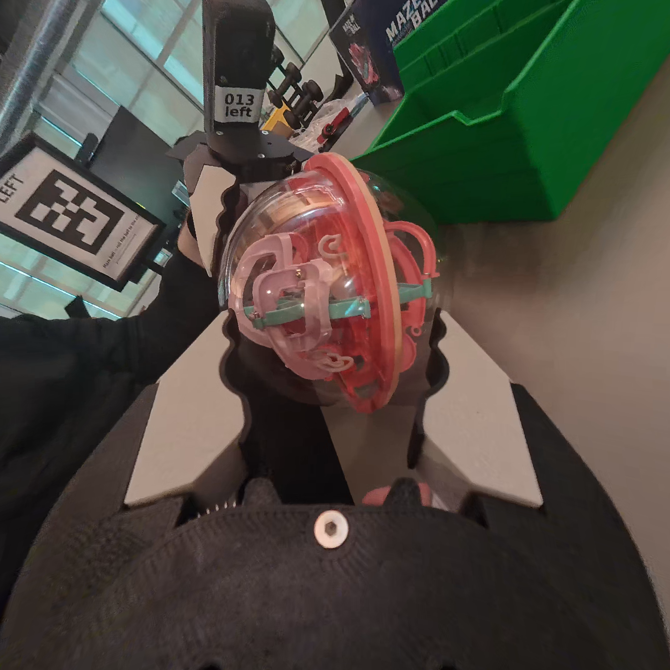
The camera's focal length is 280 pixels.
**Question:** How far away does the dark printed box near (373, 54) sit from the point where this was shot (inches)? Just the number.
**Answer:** 20.7

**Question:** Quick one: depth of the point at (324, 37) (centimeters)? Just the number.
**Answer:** 414.9

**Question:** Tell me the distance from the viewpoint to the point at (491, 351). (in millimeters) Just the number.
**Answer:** 185

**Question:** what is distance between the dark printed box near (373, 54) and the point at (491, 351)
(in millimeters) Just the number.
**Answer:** 635

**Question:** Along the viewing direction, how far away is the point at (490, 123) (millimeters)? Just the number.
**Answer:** 155

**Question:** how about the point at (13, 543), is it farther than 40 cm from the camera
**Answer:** No.

